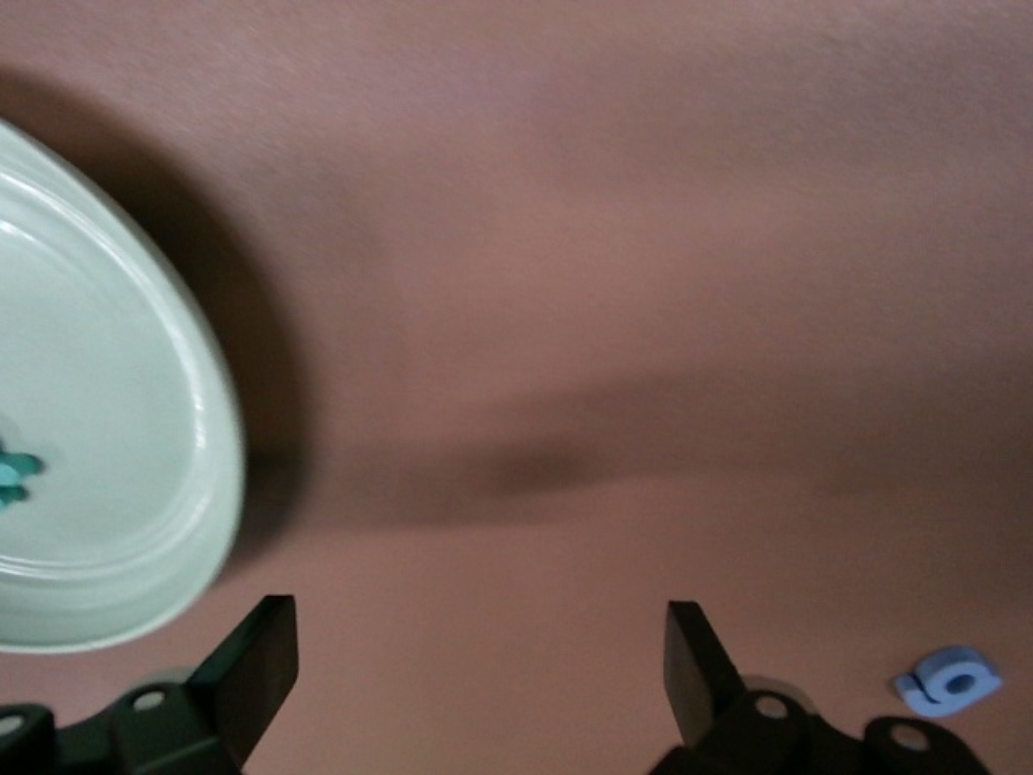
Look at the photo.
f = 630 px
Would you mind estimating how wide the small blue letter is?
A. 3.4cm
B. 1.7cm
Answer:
A. 3.4cm
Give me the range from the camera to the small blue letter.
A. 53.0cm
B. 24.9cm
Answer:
B. 24.9cm
